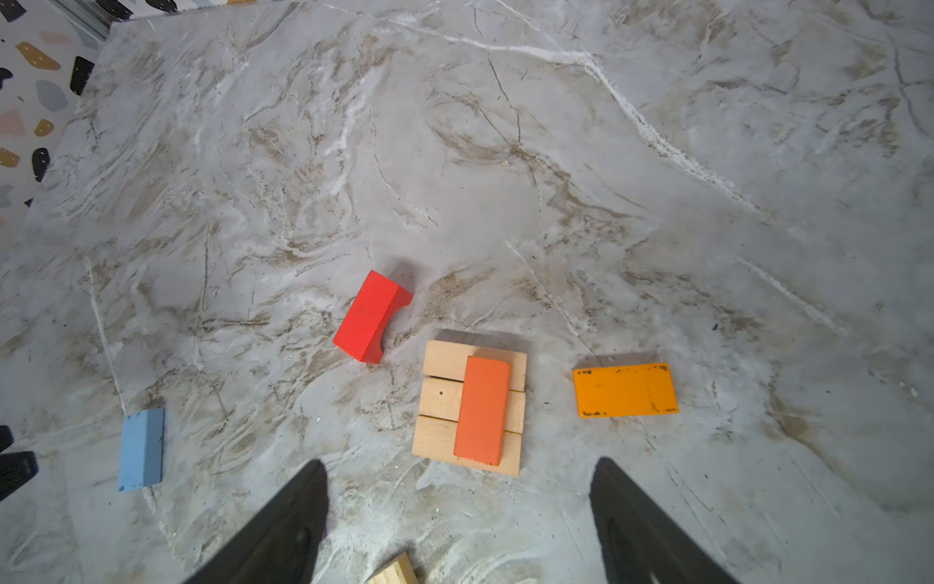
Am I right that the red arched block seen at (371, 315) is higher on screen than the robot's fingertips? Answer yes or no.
Yes.

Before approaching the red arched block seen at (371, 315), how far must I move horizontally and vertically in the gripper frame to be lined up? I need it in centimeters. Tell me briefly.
It's 6.4 centimeters to the left and 4.0 centimeters down.

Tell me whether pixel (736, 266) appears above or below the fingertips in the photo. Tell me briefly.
In the photo, pixel (736, 266) is above the fingertips.

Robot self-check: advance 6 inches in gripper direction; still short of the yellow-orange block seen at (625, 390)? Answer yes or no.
No.

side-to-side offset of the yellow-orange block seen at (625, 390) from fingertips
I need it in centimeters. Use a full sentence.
To line the gripper up with the yellow-orange block seen at (625, 390), it needs to move 10.8 centimeters to the right.

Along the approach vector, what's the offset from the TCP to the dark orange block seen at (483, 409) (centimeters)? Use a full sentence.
Measured along the approach axis, the fingertips are short of the dark orange block seen at (483, 409) by 9.5 centimeters.

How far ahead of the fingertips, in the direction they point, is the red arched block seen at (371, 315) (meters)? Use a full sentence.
The approach depth from the fingertips to the red arched block seen at (371, 315) is about 0.151 meters.

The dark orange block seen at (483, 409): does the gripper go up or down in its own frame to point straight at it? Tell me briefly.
The gripper should go down.

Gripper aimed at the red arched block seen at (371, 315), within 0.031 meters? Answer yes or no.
No.

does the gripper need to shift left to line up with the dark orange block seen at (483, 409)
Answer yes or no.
No.

